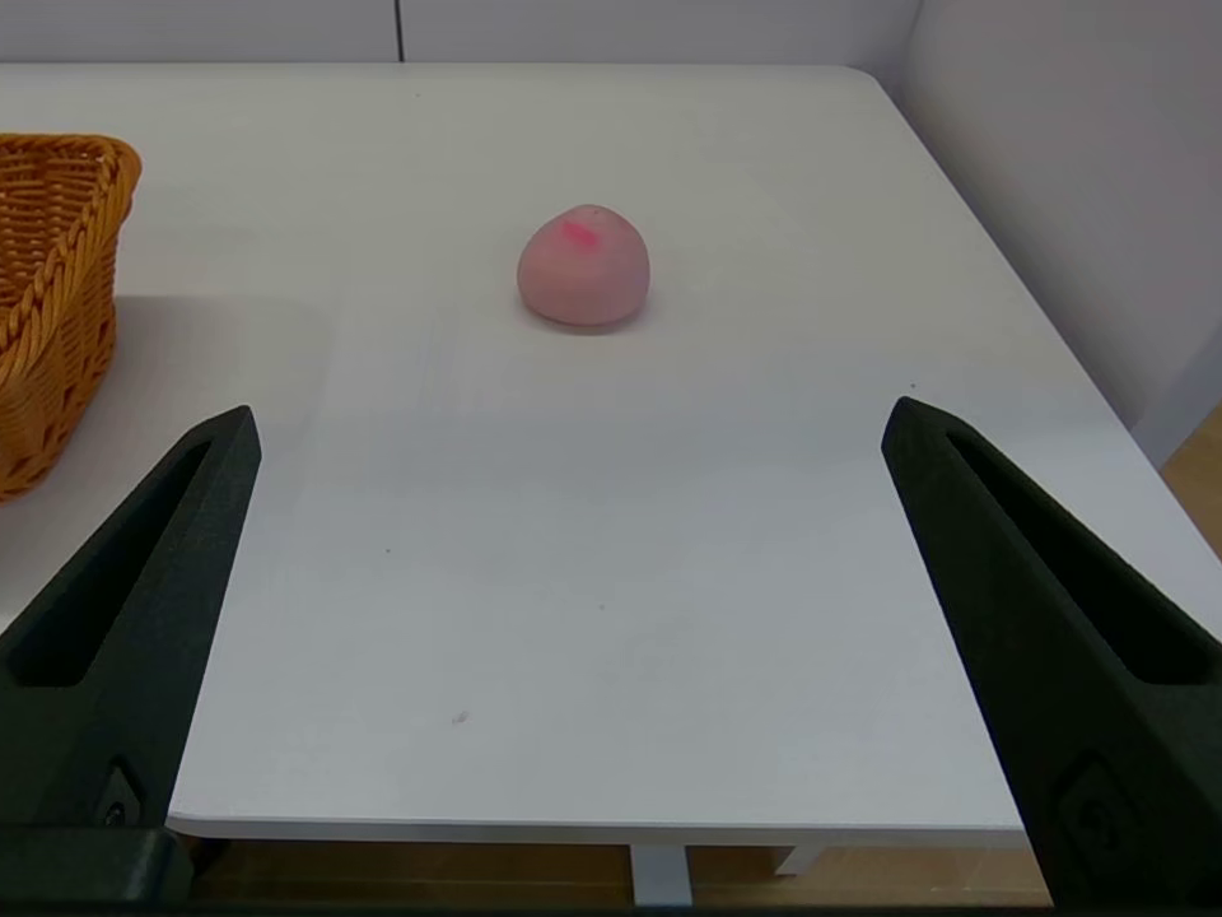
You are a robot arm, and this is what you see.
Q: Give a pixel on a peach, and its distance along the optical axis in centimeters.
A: [582, 265], 37.2 cm
